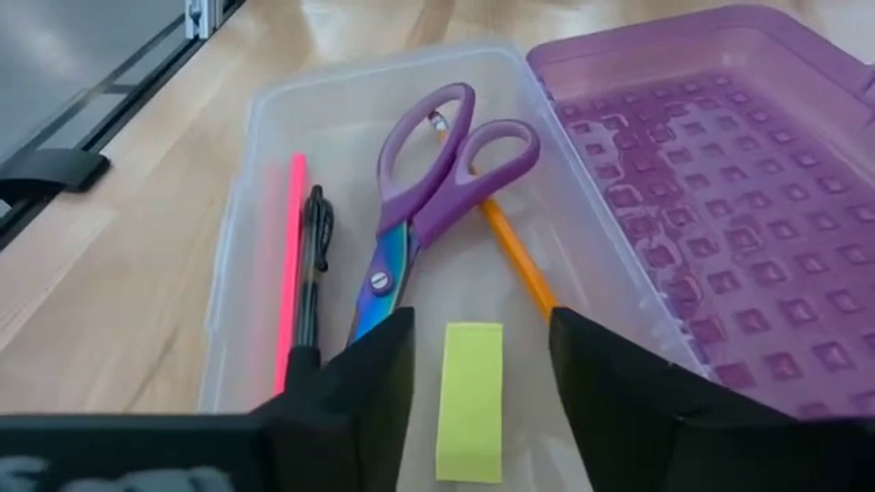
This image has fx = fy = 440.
Q1. Which lateral direction should the end effector move to line up with the open purple lid at pixel 697,178?
A1. Right.

Q2. which way does the open purple lid at pixel 697,178 move in the image to get to the small yellow rectangular eraser at pixel 470,401, up or down?
A2. Down.

Q3. gripper close to the pink pencil at pixel 291,267: should it move right or left to back off?
A3. Right.

Q4. The open purple lid at pixel 697,178 is fixed in place; which horizontal direction should the small yellow rectangular eraser at pixel 470,401 be shifted to reach it?
A4. Right.

Q5. To get to the open purple lid at pixel 697,178 in this view, which way must the purple-handled scissors at pixel 416,192 slide, left or right?
A5. Right.

Q6. To reach the pink pencil at pixel 291,267, does the orange pencil at pixel 525,272 need to go left or right, judging by the image?
A6. Left.

Q7. The open purple lid at pixel 697,178 stays where it is. Does the orange pencil at pixel 525,272 need to move up or down in the image to get there?
A7. Up.

